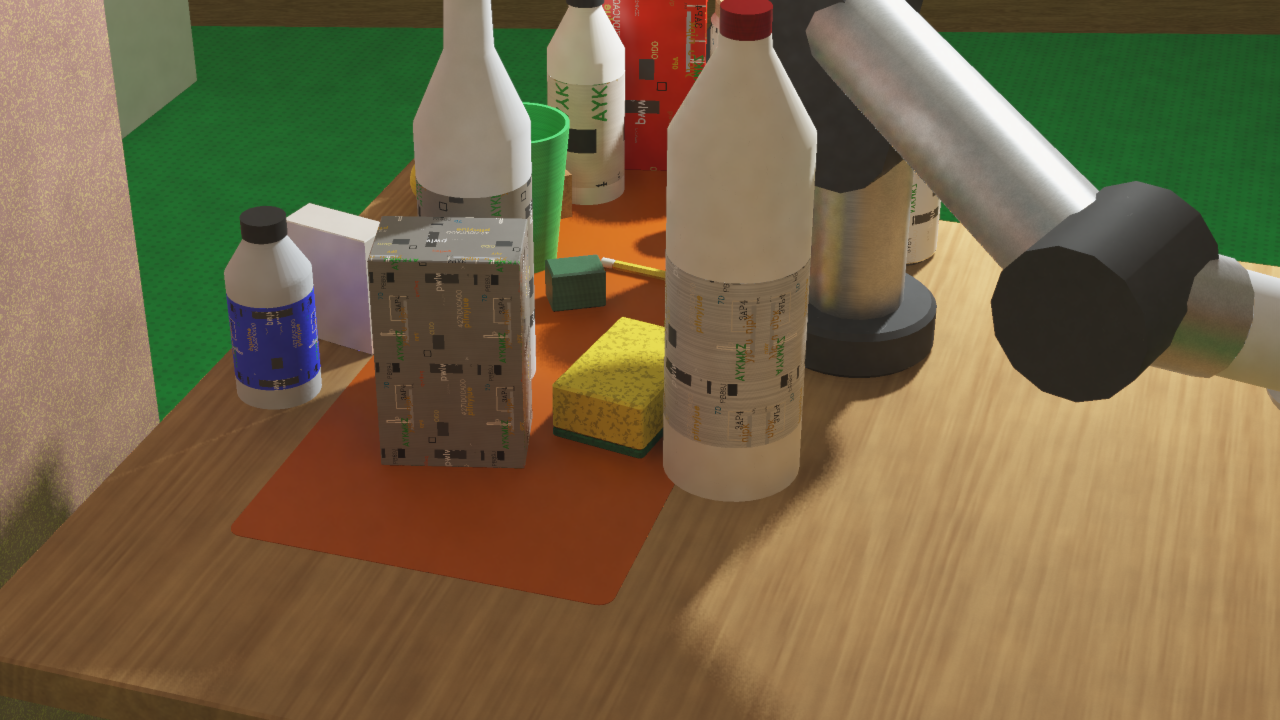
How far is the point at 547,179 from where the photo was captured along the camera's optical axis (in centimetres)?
149.9

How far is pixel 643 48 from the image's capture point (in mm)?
1645

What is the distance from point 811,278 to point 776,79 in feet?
0.911

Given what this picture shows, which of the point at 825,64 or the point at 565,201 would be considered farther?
the point at 565,201

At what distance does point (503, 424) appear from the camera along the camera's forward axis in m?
1.294

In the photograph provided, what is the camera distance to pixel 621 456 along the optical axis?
1.324m

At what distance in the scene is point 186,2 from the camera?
13.064 feet

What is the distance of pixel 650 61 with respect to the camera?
165.0 cm

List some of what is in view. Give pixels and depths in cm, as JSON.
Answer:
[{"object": "bottle", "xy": [737, 268], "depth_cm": 119.7}, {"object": "sponge", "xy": [615, 391], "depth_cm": 131.7}]

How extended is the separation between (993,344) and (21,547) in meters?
0.873

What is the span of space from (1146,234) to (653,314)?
50.0 cm

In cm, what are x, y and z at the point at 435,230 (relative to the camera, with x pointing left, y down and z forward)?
(12.7, -8.1, 127.2)

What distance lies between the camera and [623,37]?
1.641 m

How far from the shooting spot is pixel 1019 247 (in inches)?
43.39

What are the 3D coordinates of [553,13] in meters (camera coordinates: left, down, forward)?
(0.183, -0.733, 4.319)

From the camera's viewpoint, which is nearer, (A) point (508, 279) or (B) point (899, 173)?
(A) point (508, 279)

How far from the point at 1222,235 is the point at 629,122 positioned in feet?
6.887

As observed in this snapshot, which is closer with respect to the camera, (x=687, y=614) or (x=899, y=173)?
(x=687, y=614)
